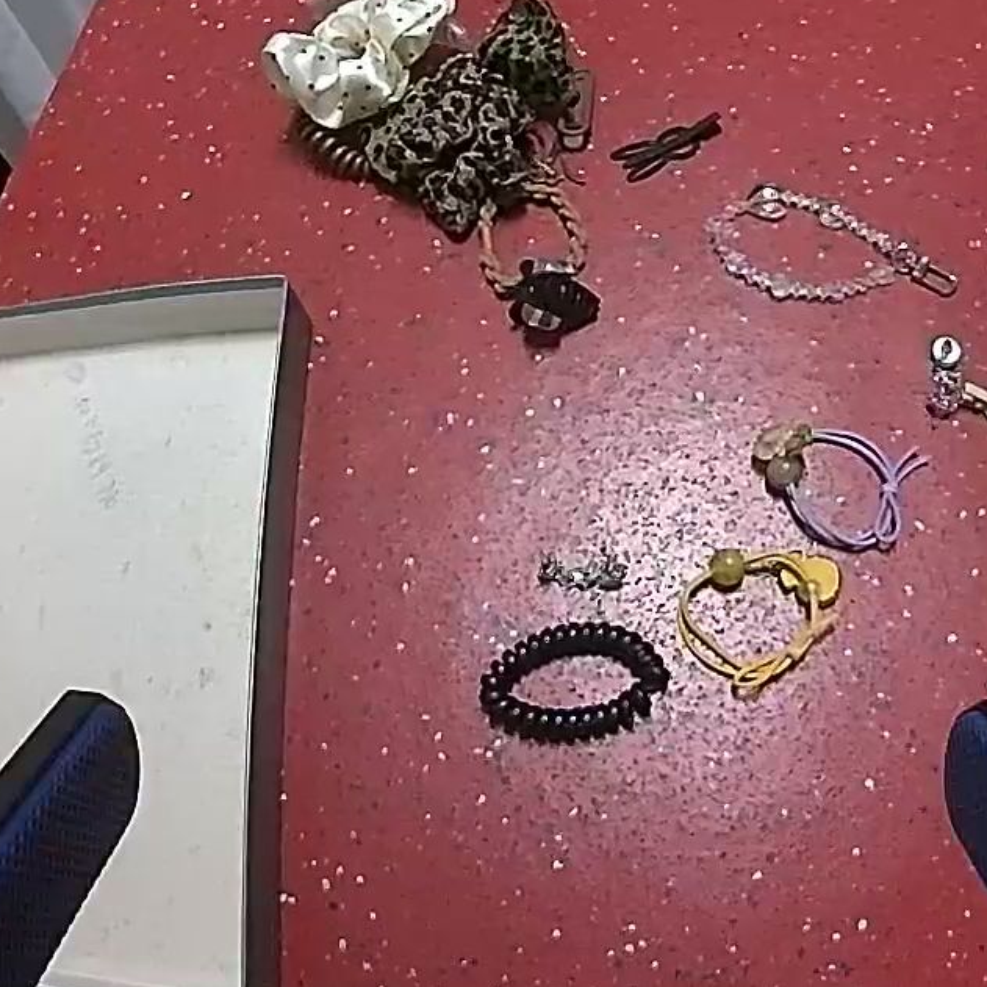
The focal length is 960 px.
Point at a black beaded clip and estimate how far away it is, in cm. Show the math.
Pixel: (565, 642)
Endpoints: (480, 701), (663, 664)
Apparent size = √((663 - 480)² + (701 - 664)²) = 187 px
Actual size ≈ 6.5 cm
Distance = focal length × actual size / apparent size = 960 × 6.5 / 187 = 33.4 cm
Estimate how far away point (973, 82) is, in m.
0.445
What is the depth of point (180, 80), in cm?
50.1
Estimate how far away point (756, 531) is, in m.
0.353
